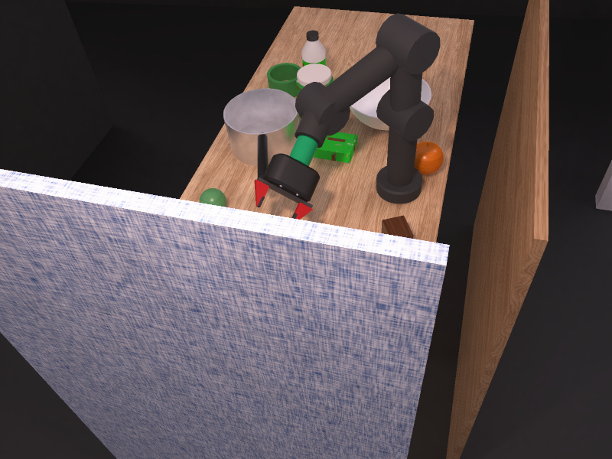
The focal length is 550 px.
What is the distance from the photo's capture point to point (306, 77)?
1284 millimetres

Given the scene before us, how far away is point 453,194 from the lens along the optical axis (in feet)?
7.843

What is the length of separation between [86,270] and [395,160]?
0.688 metres

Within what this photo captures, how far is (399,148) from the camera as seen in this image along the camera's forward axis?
3.510 ft

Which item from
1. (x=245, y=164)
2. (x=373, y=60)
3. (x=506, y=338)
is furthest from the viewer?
(x=245, y=164)

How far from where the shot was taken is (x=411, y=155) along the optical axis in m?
1.089

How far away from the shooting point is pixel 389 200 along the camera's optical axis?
3.799ft

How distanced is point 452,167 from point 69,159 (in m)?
1.767

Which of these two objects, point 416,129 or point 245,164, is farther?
point 245,164

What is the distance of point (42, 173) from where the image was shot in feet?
7.958

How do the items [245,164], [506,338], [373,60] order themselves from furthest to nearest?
[245,164] > [506,338] > [373,60]

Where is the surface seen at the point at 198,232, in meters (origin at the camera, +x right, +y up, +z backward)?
(-0.089, -0.002, -0.461)

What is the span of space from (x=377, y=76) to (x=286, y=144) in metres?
0.345

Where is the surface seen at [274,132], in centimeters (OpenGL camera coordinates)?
(-6.9, 20.9, -119.9)

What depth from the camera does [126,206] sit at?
1.531 feet

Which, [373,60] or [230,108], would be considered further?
[230,108]

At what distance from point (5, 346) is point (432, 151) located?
5.653ft

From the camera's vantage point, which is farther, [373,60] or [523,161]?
[523,161]

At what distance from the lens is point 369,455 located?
2.410 ft

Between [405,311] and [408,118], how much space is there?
60.2cm

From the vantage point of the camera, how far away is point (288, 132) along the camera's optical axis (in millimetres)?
1224

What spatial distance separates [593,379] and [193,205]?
1.765 metres

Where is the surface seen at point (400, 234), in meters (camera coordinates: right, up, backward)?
(0.177, -0.009, -1.039)
